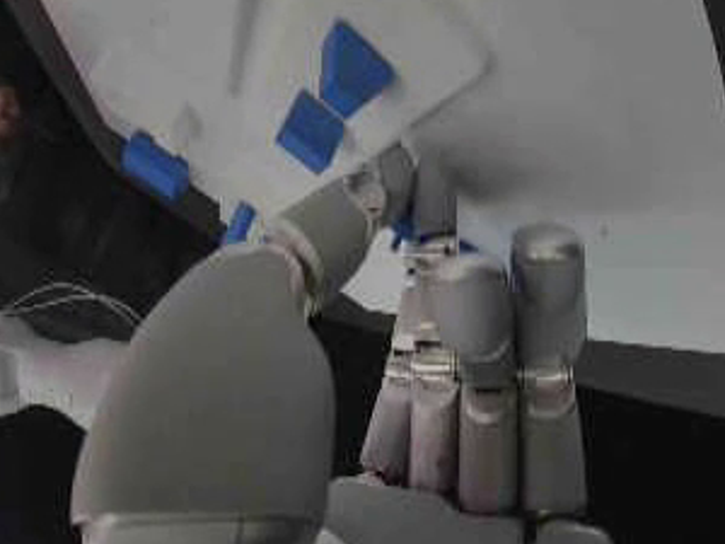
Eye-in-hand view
[request] What gripper opening do I need for the blue block at pixel (354, 73)? No need to be exact. Reply in plain English.
[reply] roughly 2 centimeters
[request] Tell me how far into the scene the blue block at pixel (354, 73) sits, measured from the camera. No need to be exact. Reply in plain English.
[reply] About 8 centimeters.
